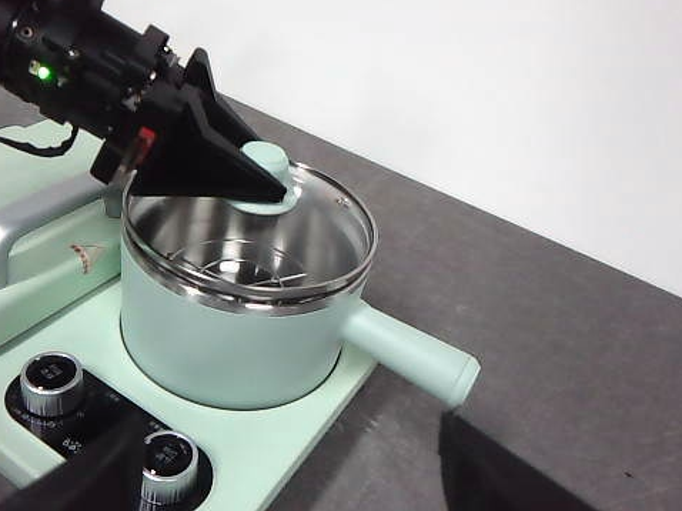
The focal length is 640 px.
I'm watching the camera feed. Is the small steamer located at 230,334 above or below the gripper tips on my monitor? The small steamer located at 230,334 appears above the gripper tips in the frame.
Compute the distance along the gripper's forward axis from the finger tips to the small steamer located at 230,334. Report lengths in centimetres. About 21.4 centimetres.
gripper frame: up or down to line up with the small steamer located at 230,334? You'd move down.
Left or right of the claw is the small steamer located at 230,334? The answer is left.
